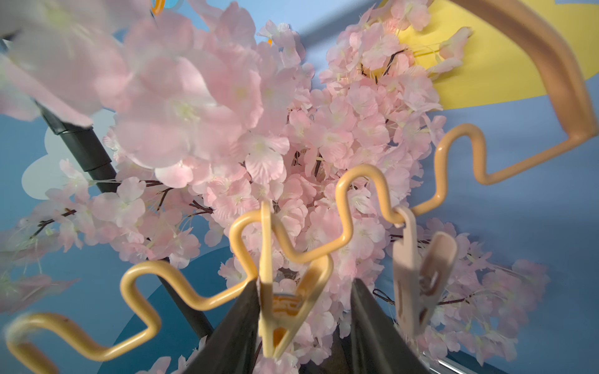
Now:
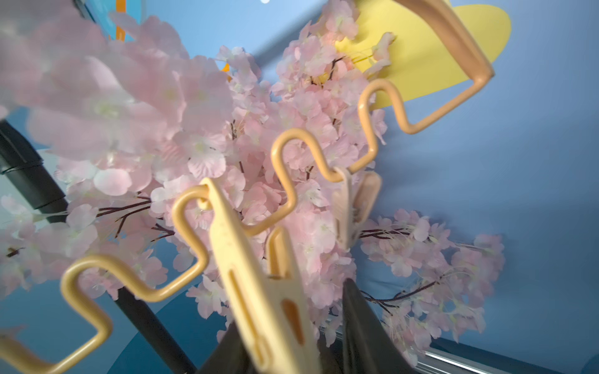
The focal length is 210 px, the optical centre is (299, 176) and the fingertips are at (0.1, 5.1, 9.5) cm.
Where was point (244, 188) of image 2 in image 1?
[284, 180]
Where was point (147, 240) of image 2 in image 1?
[185, 215]
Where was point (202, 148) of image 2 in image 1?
[261, 147]
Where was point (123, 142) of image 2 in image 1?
[199, 147]
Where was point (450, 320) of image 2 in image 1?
[475, 342]
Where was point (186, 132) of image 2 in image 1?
[251, 133]
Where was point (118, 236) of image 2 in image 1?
[159, 208]
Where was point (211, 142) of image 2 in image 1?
[272, 143]
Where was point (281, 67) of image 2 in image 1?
[333, 53]
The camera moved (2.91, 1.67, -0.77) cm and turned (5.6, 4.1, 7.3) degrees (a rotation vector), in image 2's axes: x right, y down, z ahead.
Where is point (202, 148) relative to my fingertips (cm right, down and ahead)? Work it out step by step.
Match in image 1: (261, 147)
Lens distortion: small
Without the rotation = (261, 147) rotated by (-5.6, -4.1, -7.3) degrees = (244, 173)
Disparity in x = 244 - 202 = 42 px
Pixels from centre = 244 - 299 = -55 px
Depth = (focal length * move right - pixels from centre * move ahead) / disparity = (210 * 2.91 - (-55) * (-0.77)) / 42 = (611.1 - 42.35) / 42 = 568.75 / 42 = 13.5 cm
Right of the camera = (x - centre x) * depth / focal length = (202 - 299) * 13.5 / 210 = -6.2 cm
Down from the camera = (y - centre y) * depth / focal length = (148 - 176) * 13.5 / 210 = -1.8 cm
From the fingertips = (right, down, depth) - fingertips = (-6.2, -1.8, 13.5) - (0.1, 5.1, 9.5) = (-6.3, -6.9, 4.0) cm
Between the fingers? no
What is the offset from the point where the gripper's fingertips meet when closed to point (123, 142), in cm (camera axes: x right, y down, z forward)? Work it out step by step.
Match in image 1: (199, 147)
Lens distortion: small
Without the rotation = (199, 147) rotated by (-5.6, -4.1, -7.3) degrees = (179, 181)
Disparity in x = 179 - 123 = 56 px
Pixels from centre = 179 - 299 = -120 px
Depth = (focal length * move right - pixels from centre * move ahead) / disparity = (210 * 2.91 - (-120) * (-0.77)) / 56 = (611.1 - 92.4) / 56 = 518.7 / 56 = 9.3 cm
Right of the camera = (x - centre x) * depth / focal length = (123 - 299) * 9.3 / 210 = -7.8 cm
Down from the camera = (y - centre y) * depth / focal length = (142 - 176) * 9.3 / 210 = -1.5 cm
From the fingertips = (right, down, depth) - fingertips = (-7.8, -1.5, 9.3) - (0.1, 5.1, 9.5) = (-7.9, -6.6, -0.2) cm
Between the fingers? no
